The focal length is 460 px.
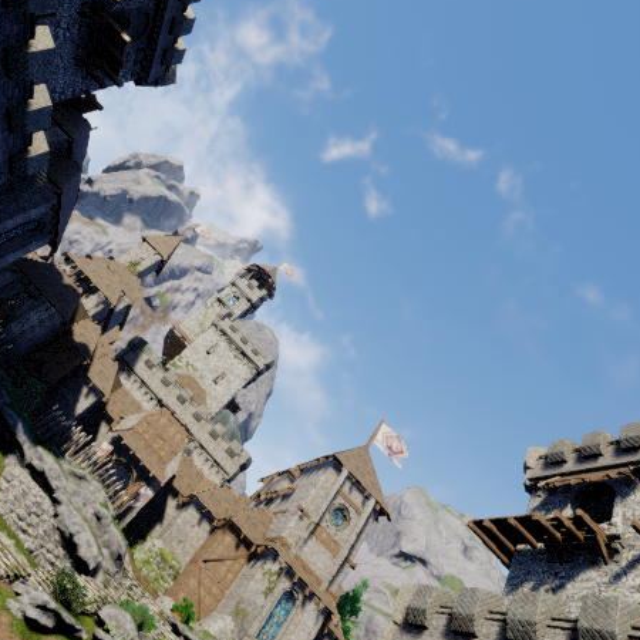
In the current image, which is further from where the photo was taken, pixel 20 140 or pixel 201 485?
pixel 201 485

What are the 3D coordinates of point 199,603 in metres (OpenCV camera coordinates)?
(-8.99, 20.29, 34.72)

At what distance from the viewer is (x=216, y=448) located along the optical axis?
57363 millimetres

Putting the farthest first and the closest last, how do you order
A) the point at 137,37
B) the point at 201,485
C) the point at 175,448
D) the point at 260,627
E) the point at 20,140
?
the point at 201,485 > the point at 175,448 > the point at 260,627 > the point at 137,37 > the point at 20,140

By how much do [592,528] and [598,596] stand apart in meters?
10.4

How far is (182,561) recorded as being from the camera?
37864mm

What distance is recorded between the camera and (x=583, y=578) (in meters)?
26.7

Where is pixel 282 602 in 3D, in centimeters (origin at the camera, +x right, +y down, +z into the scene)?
(-303, 2018, 3522)

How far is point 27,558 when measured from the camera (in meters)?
25.9

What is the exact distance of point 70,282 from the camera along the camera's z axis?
3688 cm

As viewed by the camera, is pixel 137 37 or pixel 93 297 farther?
pixel 93 297

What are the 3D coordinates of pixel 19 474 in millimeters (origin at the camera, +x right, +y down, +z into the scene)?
(-18333, 9180, 27227)

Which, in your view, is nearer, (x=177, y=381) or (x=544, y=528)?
(x=544, y=528)

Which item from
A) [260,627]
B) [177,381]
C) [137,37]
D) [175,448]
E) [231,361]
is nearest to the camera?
[137,37]

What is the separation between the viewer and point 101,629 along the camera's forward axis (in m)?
23.3

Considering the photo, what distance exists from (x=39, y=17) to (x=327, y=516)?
3937 cm

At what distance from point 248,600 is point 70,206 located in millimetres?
30105

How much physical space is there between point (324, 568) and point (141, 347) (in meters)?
34.3

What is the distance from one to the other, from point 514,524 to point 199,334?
5191 cm

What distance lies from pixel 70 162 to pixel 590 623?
113ft

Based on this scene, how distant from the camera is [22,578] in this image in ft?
72.5

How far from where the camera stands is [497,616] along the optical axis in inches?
820

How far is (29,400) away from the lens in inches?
1294
